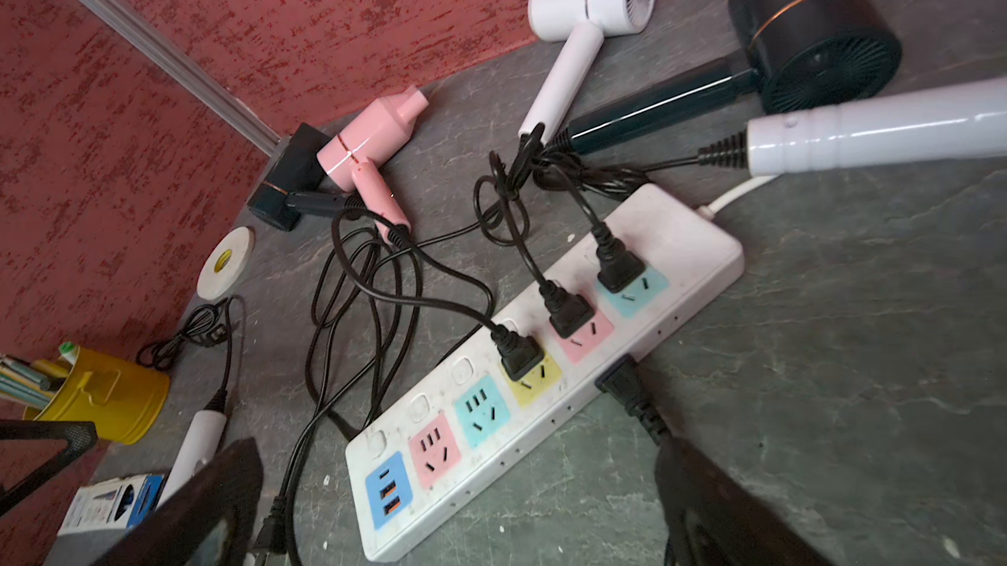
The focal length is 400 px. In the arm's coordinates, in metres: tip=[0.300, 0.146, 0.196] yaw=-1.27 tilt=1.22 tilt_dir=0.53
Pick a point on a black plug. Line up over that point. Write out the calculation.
Black plug: pixel (522, 352)
Going straight down, the gripper lands at: (641, 536)
Offset right in the image: about -0.039 m
Offset up in the image: about 0.090 m
Image right, in the arm's axes = (cos(yaw), sin(yaw)) = (cos(-1.27), sin(-1.27)) = (0.296, -0.955)
Image up, in the arm's axes = (-sin(yaw), cos(yaw)) = (0.955, 0.296)
Move = offset right * image right + offset up * image up = -0.039 * (0.296, -0.955) + 0.090 * (0.955, 0.296) = (0.074, 0.064) m
New position = tip + move = (0.300, 0.146) + (0.074, 0.064) = (0.374, 0.210) m
Length of the move = sqrt(0.074^2 + 0.064^2) = 0.098 m
Already lined up (within 0.02 m)? 0.098 >= 0.02, so no
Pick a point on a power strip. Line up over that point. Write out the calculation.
Power strip: pixel (467, 424)
Going straight down, the gripper lands at: (641, 536)
Offset right in the image: about -0.089 m
Offset up in the image: about 0.059 m
Image right, in the arm's axes = (cos(yaw), sin(yaw)) = (cos(-1.27), sin(-1.27)) = (0.296, -0.955)
Image up, in the arm's axes = (-sin(yaw), cos(yaw)) = (0.955, 0.296)
Move = offset right * image right + offset up * image up = -0.089 * (0.296, -0.955) + 0.059 * (0.955, 0.296) = (0.030, 0.102) m
New position = tip + move = (0.300, 0.146) + (0.030, 0.102) = (0.330, 0.248) m
Length of the move = sqrt(0.030^2 + 0.102^2) = 0.106 m
Already lined up (within 0.02 m)? 0.106 >= 0.02, so no
